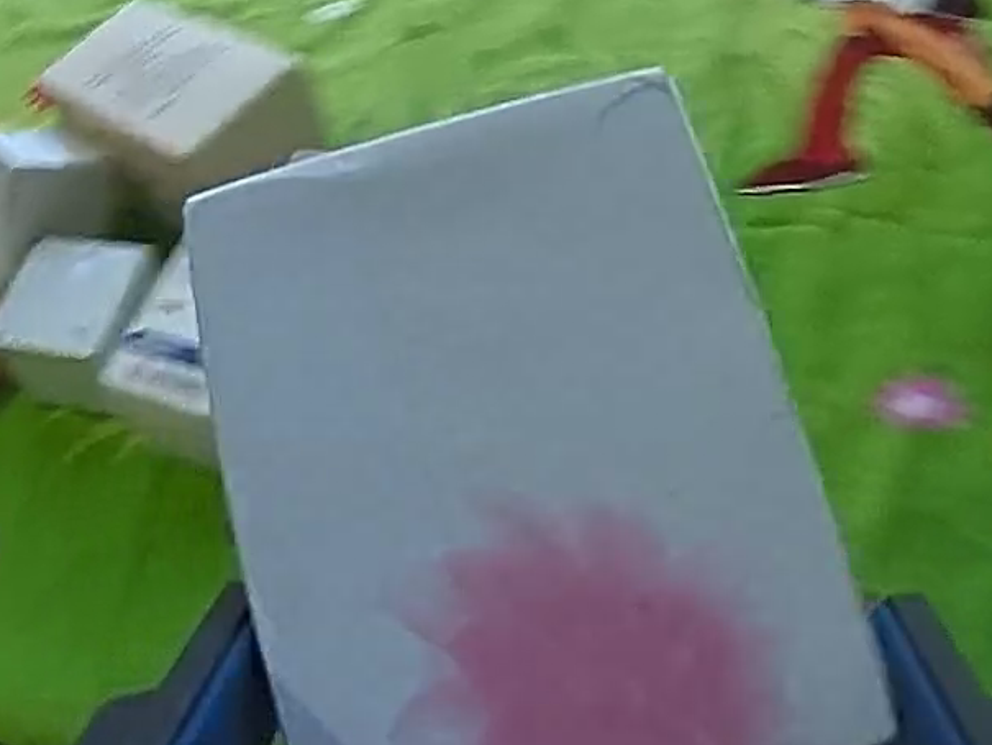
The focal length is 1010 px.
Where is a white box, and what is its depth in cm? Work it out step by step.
Location: (514, 496)
Opposite edges: (240, 560), (794, 409)
Apparent span = sqrt((794 - 240)^2 + (560 - 409)^2) = 574 px
True span ≈ 6.5 cm
Depth = focal length * true span / apparent span = 1010 * 6.5 / 574 = 11.4 cm
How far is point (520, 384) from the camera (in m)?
0.113
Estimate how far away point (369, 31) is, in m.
0.377
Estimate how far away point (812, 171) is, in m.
0.312
